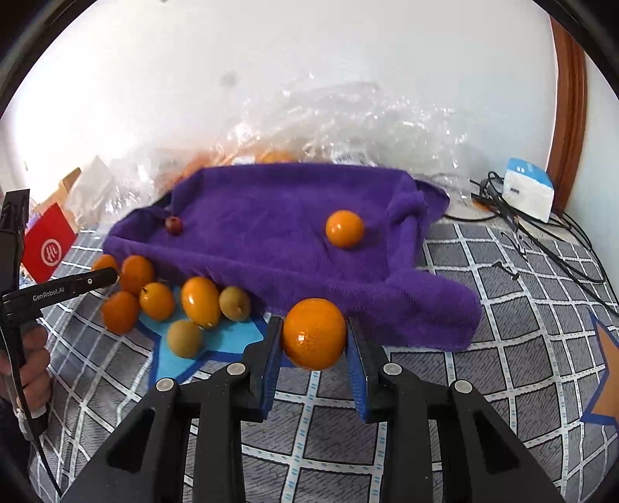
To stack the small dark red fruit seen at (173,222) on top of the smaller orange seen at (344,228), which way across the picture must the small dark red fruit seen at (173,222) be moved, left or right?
right
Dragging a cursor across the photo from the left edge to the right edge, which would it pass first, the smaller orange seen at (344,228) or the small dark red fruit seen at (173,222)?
the small dark red fruit
